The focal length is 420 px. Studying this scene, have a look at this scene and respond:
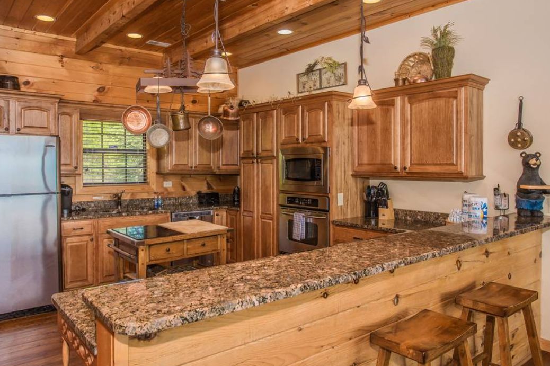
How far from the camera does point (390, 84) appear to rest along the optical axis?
13.6ft

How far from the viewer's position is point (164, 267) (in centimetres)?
395

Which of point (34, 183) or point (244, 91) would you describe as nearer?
point (34, 183)

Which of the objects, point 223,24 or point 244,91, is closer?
point 223,24

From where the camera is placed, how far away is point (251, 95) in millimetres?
5901

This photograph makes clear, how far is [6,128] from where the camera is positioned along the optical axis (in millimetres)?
3904

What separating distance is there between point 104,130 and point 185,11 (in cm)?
198

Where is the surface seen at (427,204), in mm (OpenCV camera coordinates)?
(1420, 197, 3968)

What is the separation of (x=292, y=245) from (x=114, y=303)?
3361mm

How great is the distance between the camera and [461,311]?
2419 mm

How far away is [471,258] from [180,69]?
2.48 m

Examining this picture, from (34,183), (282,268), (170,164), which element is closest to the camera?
(282,268)

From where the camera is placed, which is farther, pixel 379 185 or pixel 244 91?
pixel 244 91

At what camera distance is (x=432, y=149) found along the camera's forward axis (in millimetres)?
3581

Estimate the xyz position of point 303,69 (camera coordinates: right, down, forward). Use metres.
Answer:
(0.34, -1.39, 5.08)

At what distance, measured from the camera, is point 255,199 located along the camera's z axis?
16.3 feet

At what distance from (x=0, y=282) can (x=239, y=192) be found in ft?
9.71

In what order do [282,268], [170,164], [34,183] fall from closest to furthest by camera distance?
[282,268]
[34,183]
[170,164]

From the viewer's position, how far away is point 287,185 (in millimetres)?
4529

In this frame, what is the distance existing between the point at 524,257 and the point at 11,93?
4597 millimetres

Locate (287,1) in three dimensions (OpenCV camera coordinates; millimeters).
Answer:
(105, -1549, 3552)

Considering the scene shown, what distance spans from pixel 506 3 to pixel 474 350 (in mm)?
2645

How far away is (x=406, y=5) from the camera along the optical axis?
3.74 m
